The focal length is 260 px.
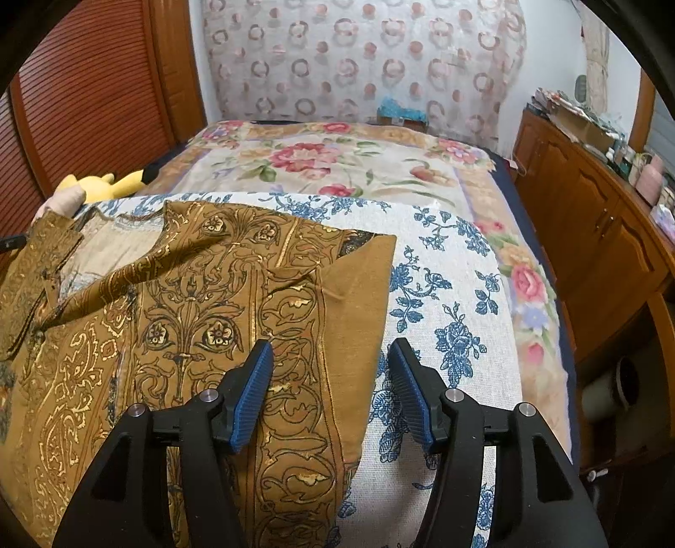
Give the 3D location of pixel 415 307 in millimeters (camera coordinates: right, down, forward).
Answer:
(47, 16, 139)

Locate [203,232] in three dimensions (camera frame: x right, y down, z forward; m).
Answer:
(-0.092, -0.035, 0.172)

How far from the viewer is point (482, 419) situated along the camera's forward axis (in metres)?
0.062

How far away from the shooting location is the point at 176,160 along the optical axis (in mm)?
865

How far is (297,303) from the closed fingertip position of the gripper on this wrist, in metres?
0.032

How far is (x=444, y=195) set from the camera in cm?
69.6

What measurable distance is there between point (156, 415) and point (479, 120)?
1981 millimetres

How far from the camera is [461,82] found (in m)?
1.158

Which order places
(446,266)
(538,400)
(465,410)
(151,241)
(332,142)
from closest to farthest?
1. (465,410)
2. (446,266)
3. (151,241)
4. (538,400)
5. (332,142)

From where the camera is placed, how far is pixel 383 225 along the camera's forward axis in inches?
7.19

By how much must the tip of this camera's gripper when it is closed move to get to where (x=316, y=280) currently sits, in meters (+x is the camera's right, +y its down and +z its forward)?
(-0.009, -0.036, 0.018)

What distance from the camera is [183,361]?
118mm

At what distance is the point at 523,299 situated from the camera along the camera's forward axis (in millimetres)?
449

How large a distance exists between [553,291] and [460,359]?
60.8cm

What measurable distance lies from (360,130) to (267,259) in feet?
3.599

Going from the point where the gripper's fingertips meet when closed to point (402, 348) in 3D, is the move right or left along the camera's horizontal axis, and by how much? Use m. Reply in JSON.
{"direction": "right", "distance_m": 0.029}

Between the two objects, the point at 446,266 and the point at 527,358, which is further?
the point at 527,358

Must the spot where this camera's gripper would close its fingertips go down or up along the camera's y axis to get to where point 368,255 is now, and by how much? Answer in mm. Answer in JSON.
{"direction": "up", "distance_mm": 51}

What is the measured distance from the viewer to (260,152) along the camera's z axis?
922 millimetres

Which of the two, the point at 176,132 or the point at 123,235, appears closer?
the point at 123,235

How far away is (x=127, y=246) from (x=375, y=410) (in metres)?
0.239

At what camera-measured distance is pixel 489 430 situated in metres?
0.061

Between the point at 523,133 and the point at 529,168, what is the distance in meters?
0.297

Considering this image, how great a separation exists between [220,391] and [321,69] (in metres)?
1.944

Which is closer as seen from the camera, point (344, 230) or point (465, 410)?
point (465, 410)

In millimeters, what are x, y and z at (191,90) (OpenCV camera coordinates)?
(-1051, -1429, 1358)

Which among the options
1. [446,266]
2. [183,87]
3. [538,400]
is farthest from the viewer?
[183,87]
